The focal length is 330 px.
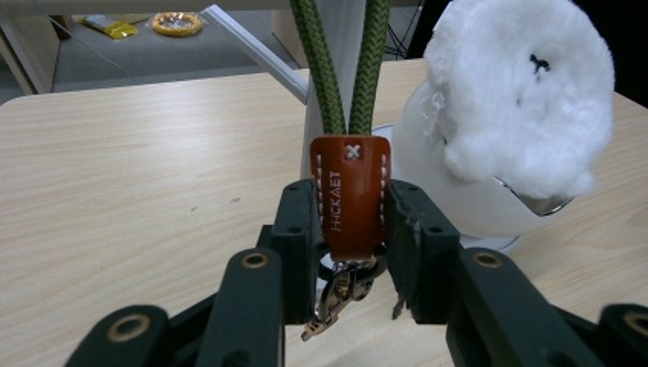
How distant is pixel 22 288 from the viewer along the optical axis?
0.204 metres

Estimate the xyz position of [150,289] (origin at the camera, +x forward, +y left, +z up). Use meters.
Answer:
(0.213, 0.112, -0.069)

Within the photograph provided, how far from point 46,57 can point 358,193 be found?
2.056 metres

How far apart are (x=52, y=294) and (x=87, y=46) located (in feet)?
7.114

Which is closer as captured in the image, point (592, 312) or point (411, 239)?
point (411, 239)

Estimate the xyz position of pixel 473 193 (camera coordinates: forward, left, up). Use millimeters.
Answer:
(198, -89, -6)

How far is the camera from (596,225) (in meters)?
0.305

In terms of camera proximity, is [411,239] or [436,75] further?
[436,75]

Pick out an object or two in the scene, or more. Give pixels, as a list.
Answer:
- metal clasp (336,298)

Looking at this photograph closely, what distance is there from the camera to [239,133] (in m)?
0.335

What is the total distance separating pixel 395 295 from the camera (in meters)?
0.232

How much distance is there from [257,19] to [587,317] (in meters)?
2.643

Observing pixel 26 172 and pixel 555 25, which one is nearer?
pixel 555 25

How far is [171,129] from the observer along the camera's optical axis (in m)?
0.329

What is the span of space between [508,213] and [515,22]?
0.111 meters

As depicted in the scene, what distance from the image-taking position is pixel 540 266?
0.866 ft

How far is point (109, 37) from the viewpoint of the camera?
1.948 m

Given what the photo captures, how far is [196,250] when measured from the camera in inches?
9.33
